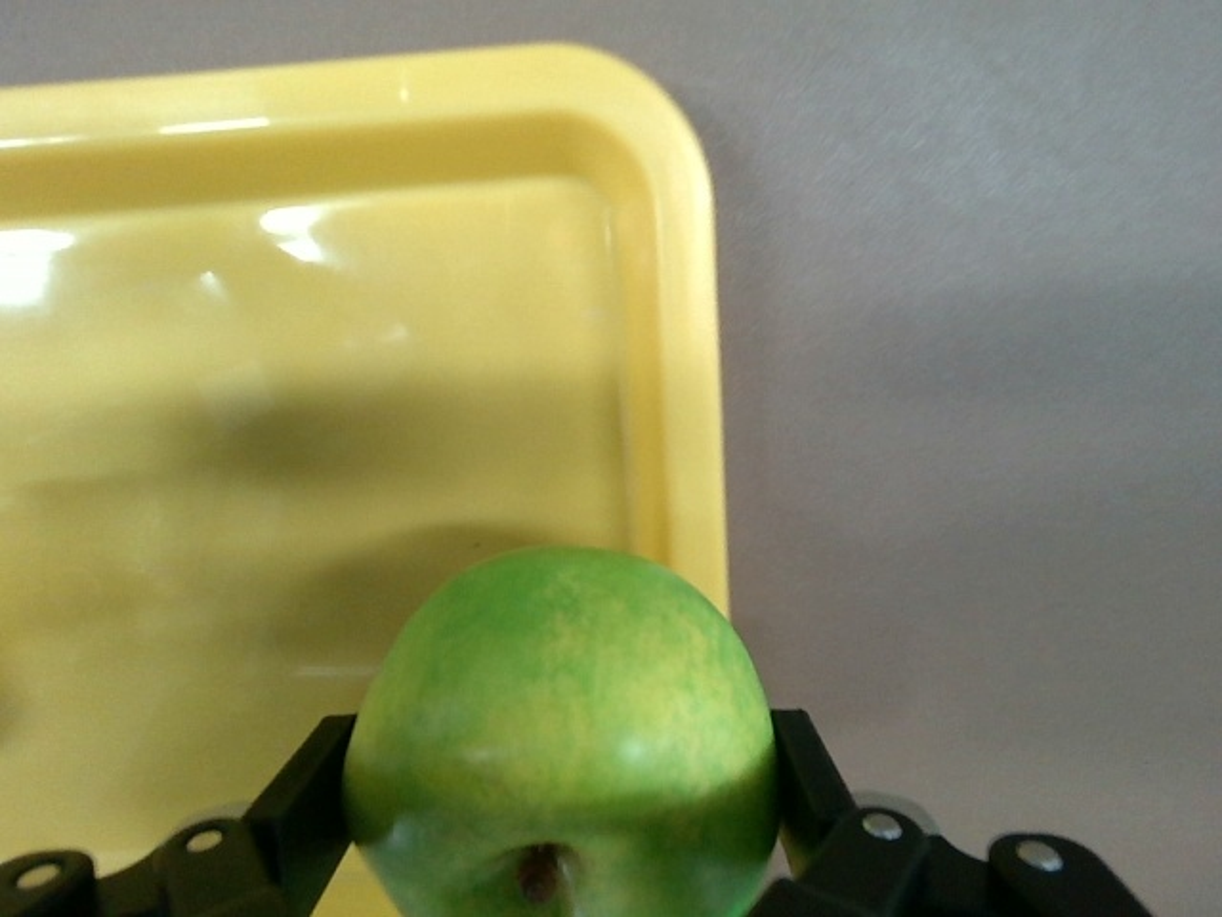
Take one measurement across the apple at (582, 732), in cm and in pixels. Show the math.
True size ≈ 7.4 cm
Endpoints: (352, 732), (774, 732)
Size in the image = 774 - 352 = 422 px
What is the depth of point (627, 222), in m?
0.181
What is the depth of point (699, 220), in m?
0.165
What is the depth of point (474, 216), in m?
0.192
